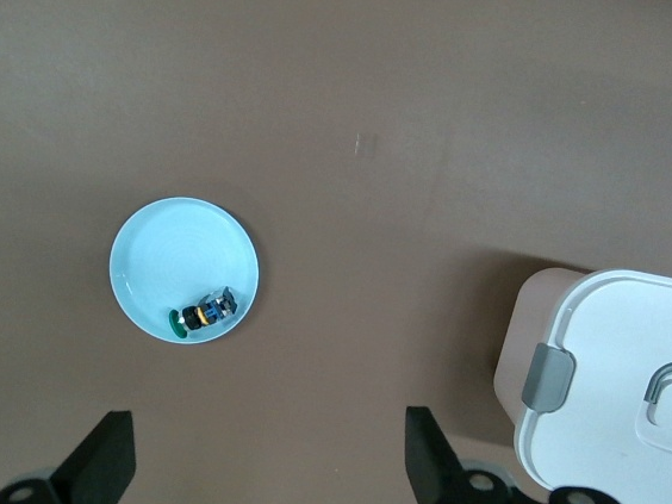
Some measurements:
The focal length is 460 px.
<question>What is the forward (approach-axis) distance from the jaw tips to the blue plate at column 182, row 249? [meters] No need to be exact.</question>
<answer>Counting only the direction the gripper points, the blue plate at column 182, row 249 is ahead of the jaw tips by 0.42 meters.</answer>
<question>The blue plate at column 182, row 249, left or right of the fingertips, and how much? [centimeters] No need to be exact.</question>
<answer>The sideways correction needed to align the end effector with the blue plate at column 182, row 249 is 14 centimeters left.</answer>
